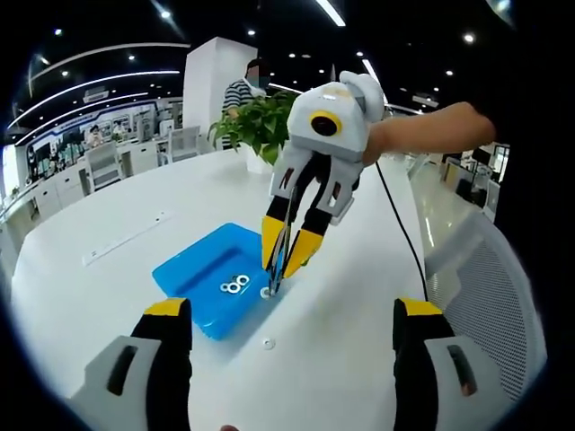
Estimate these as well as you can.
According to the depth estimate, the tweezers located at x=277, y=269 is 17.0 centimeters from the camera.
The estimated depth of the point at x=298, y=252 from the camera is 16.1 centimeters.
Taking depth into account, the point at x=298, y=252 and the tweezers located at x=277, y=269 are 2.8 centimeters apart.
